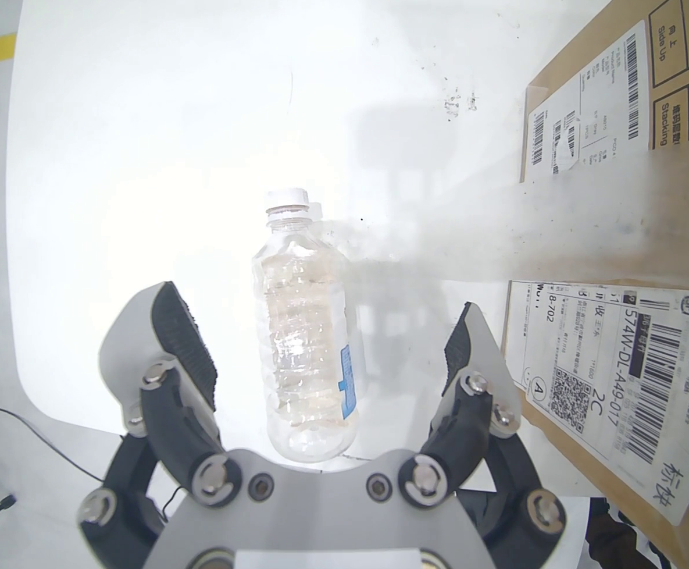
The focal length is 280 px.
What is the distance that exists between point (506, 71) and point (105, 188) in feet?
1.110

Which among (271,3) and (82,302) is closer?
(271,3)

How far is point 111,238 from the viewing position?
22.9 centimetres

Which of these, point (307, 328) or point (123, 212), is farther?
point (123, 212)

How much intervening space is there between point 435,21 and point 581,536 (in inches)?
37.26

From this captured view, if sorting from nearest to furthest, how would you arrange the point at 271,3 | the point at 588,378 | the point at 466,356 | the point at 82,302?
the point at 466,356 → the point at 588,378 → the point at 271,3 → the point at 82,302

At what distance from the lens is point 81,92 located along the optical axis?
0.214 metres

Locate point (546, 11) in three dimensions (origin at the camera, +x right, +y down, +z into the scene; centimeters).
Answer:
(15.3, -20.5, 19.9)

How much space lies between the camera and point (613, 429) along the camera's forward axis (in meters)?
0.120

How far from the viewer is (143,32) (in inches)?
8.17

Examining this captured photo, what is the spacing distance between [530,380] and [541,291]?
0.059 m

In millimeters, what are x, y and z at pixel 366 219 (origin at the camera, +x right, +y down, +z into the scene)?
(17, -51, 221)

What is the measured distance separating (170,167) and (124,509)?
24.2 centimetres

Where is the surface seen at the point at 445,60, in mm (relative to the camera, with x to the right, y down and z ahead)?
(75, -166, 206)

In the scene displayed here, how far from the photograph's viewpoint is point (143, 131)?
217 millimetres

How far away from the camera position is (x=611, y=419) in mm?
122

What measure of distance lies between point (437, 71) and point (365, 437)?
0.299 m

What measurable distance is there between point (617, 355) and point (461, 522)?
12.2cm

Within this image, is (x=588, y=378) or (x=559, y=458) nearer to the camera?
(x=588, y=378)

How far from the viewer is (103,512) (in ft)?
0.180

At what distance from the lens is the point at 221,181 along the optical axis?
0.724ft

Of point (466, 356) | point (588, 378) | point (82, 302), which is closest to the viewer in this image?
point (466, 356)

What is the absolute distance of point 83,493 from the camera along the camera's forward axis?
953 mm
